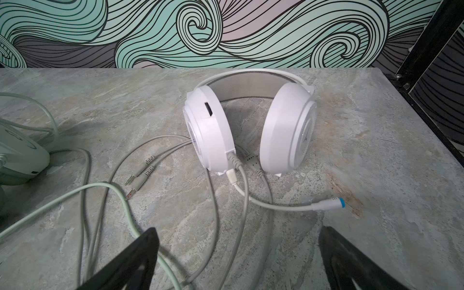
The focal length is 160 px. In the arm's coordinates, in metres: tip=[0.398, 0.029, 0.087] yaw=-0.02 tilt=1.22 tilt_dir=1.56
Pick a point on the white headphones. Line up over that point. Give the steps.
White headphones: at (290, 118)
Spot straight below the gripper: (240, 263)
Error right in the picture ~ 0.050 m
Error up in the picture ~ 0.089 m
Picture right, in the arm's axes = (cos(yaw), sin(yaw)) = (cos(-0.02), sin(-0.02)) = (1.000, -0.020)
Picture up, in the arm's axes = (-sin(yaw), cos(yaw)) = (0.020, 1.000)
Move = error right * picture right + error up * picture up = 0.050 * (1.000, -0.020) + 0.089 * (0.020, 1.000) = (0.052, 0.088) m
Target = tip + move = (0.398, 0.029) + (0.052, 0.088) = (0.450, 0.117) m
Length of the move = sqrt(0.052**2 + 0.088**2) = 0.102 m
Lined up before moving (within 0.02 m)? 0.102 >= 0.02, so no
